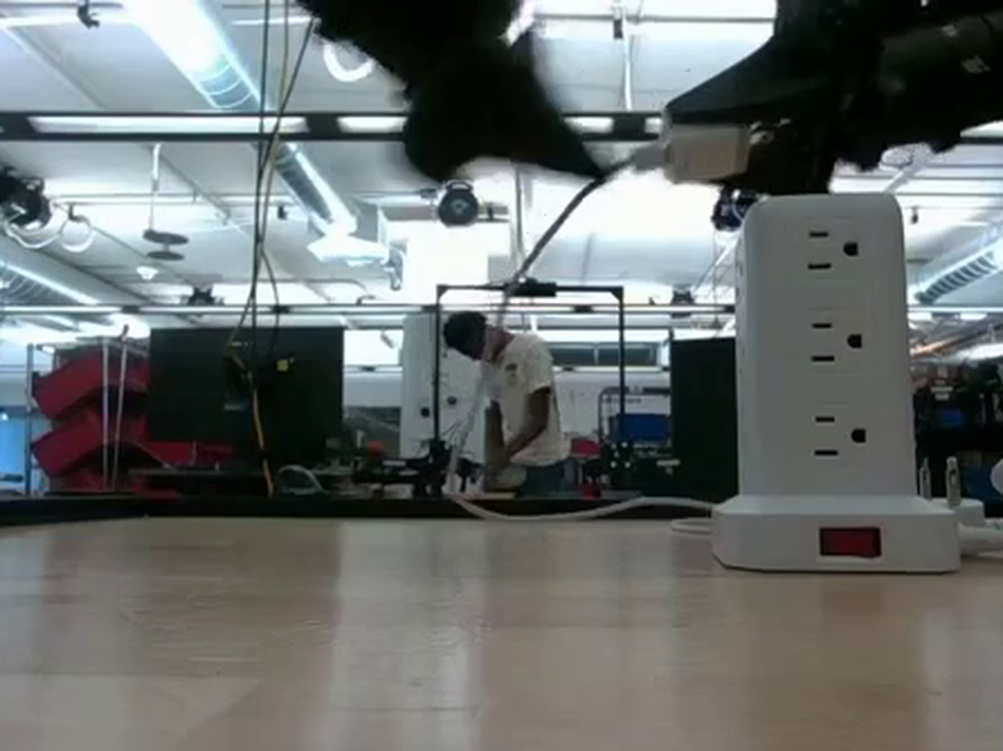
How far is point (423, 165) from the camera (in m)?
0.27
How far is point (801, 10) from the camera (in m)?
0.34
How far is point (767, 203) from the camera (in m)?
0.46
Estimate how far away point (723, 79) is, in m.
0.35
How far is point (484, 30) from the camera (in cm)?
25.0
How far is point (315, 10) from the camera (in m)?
0.31
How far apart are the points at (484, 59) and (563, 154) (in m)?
0.11
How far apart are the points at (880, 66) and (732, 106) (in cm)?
7.2
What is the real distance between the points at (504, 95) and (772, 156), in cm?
18.2
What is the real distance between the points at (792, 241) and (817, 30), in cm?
13.6
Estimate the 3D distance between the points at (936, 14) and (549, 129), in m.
0.20
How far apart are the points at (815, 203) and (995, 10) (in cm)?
12.0
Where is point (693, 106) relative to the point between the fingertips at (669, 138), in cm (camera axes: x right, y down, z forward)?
0.9, -0.9, -1.7
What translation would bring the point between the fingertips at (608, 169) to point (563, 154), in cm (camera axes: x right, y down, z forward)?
-2.3, -0.2, -1.8
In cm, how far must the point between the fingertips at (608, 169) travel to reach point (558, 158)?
3.0
